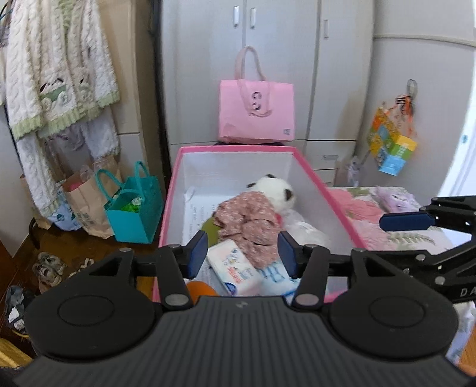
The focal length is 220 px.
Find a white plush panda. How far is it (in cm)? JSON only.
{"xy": [274, 190], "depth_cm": 34.6}
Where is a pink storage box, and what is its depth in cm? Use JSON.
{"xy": [308, 198], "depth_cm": 33.2}
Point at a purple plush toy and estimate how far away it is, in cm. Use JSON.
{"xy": [396, 197], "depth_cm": 39.4}
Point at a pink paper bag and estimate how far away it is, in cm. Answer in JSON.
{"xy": [256, 109], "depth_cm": 87.2}
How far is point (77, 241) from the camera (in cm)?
103.8
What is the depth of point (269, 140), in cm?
90.7
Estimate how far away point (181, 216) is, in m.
0.33
